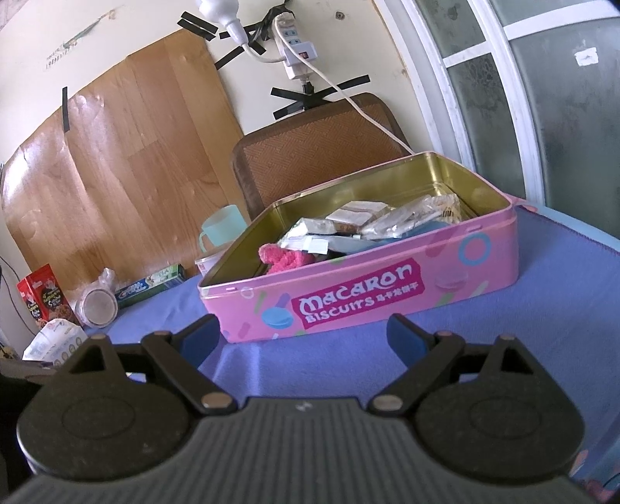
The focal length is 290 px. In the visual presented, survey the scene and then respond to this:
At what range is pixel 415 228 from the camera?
0.848ft

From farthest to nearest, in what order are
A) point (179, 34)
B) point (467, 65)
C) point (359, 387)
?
point (179, 34) → point (467, 65) → point (359, 387)

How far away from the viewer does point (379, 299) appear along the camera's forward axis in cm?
21.9

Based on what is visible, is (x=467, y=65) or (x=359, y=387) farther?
(x=467, y=65)

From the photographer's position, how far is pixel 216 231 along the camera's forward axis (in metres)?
0.516

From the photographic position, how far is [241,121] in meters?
0.555

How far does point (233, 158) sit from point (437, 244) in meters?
0.475

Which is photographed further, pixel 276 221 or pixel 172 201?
pixel 172 201

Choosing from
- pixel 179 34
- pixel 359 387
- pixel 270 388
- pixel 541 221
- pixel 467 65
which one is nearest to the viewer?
pixel 359 387

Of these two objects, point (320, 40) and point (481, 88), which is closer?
point (481, 88)

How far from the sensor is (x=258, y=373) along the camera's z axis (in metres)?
0.219

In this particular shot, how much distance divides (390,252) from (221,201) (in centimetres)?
47.6

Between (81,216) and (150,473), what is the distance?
2.472 ft

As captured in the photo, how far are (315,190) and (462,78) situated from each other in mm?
394

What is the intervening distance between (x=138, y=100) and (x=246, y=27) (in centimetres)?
28.5

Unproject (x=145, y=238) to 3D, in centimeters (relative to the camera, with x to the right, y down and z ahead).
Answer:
(-36.4, -2.4, 60.2)

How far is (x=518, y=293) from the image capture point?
0.590 ft

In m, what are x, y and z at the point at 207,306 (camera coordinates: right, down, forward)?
(-0.091, 0.055, 0.263)

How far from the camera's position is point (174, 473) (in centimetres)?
3.4

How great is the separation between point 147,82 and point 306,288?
585 mm

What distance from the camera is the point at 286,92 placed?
1.782ft

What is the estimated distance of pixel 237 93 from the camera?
0.534 metres

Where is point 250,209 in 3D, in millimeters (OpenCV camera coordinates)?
(-106, -80, 583)
